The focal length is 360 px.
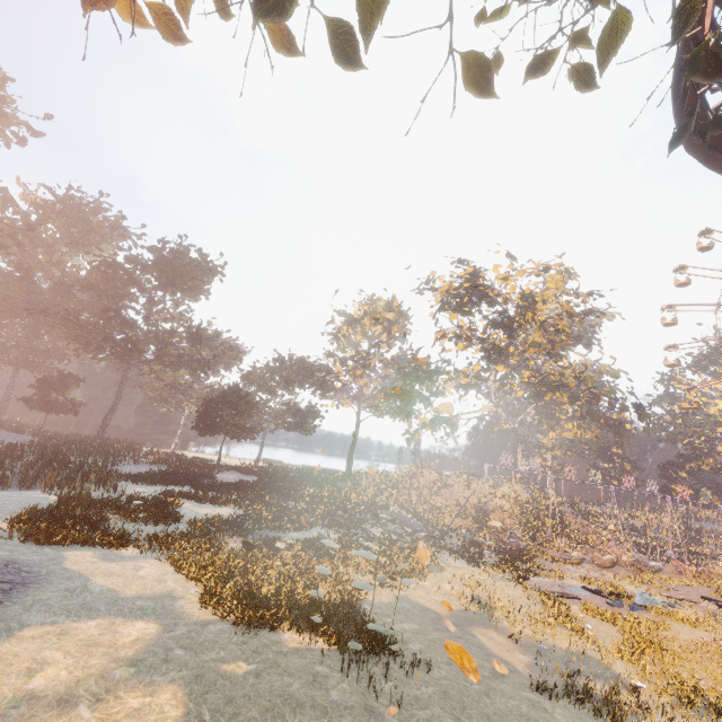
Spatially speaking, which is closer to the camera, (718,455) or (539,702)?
(539,702)

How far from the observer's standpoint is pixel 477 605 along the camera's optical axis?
42.9 feet

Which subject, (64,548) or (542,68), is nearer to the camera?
(542,68)

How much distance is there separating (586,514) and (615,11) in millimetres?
46989

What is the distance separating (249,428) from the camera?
125ft

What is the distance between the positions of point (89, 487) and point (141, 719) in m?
14.6

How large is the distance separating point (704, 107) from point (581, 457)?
8241 centimetres

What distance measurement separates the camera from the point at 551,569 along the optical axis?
24062 mm

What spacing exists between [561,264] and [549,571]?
2476 cm

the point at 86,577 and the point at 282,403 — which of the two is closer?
the point at 86,577

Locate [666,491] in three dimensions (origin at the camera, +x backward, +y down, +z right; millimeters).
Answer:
(-53969, 19479, 45620)

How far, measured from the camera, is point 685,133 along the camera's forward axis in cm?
591

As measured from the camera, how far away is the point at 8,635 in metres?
6.89

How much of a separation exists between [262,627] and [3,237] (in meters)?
49.3

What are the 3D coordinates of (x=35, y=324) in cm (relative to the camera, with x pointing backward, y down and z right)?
(-4766, -484, -4297)

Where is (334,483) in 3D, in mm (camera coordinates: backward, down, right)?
(-41844, 14188, -3073)

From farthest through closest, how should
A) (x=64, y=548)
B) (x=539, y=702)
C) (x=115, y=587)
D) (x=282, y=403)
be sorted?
(x=282, y=403), (x=64, y=548), (x=115, y=587), (x=539, y=702)

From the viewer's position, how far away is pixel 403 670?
8086mm

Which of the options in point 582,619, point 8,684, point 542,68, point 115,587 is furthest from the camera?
point 582,619

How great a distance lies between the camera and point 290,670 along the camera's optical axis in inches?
288

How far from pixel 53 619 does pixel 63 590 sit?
149cm

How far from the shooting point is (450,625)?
562 cm

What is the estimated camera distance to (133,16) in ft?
16.5
